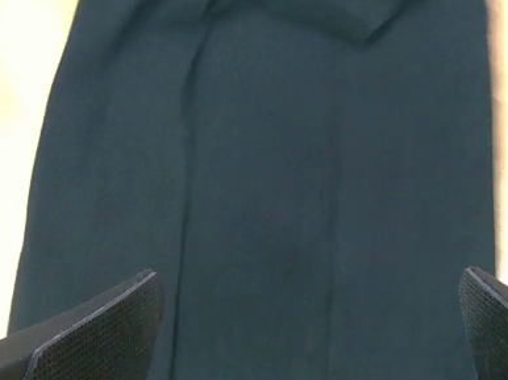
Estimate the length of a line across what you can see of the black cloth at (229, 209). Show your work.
Physical size ≈ 28.8 cm
Opposite edges: (28, 207), (492, 212)
Size in pixels = √((492 - 28)² + (212 - 207)²) = 464 px
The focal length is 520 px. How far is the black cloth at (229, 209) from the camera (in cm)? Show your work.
Distance = focal length · physical size / size in pixels = 520 · 28.8 / 464 = 32.3 cm
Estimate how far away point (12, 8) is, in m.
0.340
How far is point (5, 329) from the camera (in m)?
0.308
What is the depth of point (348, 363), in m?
0.307
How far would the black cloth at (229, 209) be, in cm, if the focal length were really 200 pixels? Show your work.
Distance = focal length · physical size / size in pixels = 200 · 28.8 / 464 = 12.4 cm
